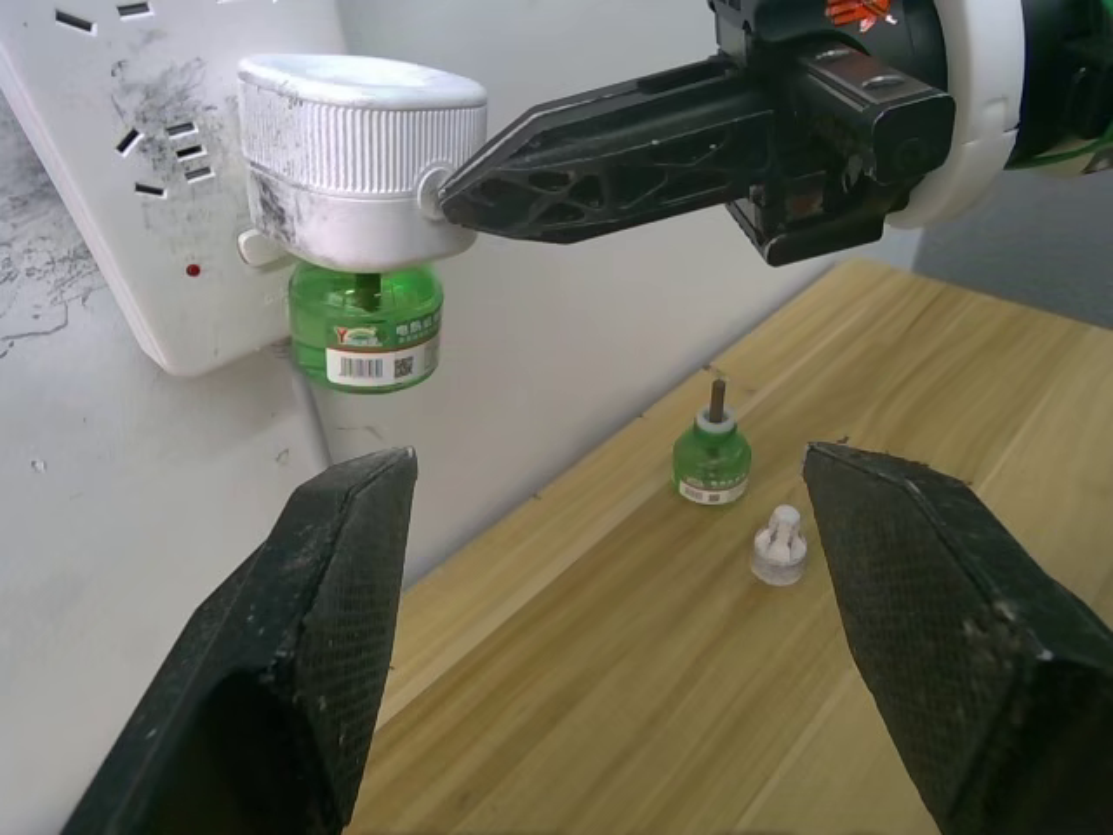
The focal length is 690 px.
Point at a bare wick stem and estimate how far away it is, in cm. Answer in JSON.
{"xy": [717, 400], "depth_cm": 38.3}
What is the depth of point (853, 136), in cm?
12.1
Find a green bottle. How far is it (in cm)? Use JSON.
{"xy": [362, 324], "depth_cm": 18.4}
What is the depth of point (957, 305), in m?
0.529
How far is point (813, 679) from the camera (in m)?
0.303
